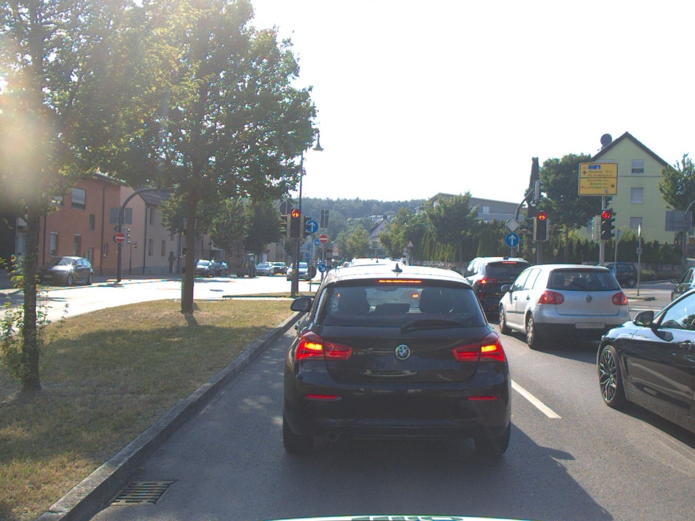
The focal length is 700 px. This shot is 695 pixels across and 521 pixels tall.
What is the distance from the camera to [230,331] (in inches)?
530

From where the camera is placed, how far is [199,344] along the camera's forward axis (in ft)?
37.6

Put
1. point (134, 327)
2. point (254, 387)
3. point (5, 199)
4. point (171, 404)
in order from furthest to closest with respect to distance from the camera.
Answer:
1. point (5, 199)
2. point (134, 327)
3. point (254, 387)
4. point (171, 404)

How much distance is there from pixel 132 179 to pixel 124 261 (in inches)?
1886

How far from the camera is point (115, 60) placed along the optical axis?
6202 mm

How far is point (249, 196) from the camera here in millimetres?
17845

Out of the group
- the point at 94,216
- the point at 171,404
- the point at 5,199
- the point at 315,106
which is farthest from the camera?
the point at 94,216

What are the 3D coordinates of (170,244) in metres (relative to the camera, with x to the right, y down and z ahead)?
(-17.09, -1.47, 68.15)

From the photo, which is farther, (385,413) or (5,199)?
(5,199)

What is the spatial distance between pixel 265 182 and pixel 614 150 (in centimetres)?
6025

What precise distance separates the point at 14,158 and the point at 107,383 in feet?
7.96

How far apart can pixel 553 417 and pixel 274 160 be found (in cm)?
1040

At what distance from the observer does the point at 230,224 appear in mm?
76106

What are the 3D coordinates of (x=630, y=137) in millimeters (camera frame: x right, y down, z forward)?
(27931, -11511, 68173)

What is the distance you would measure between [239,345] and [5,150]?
18.8ft

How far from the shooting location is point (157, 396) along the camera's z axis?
7.04 metres

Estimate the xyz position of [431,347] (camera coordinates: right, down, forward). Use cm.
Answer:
(58, 57, 482)

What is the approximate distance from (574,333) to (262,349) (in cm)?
531

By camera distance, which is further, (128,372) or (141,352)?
(141,352)

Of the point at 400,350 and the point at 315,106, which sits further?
the point at 315,106

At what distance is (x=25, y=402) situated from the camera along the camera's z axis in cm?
659

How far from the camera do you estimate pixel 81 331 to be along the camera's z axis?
1344 cm

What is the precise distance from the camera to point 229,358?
32.6 ft
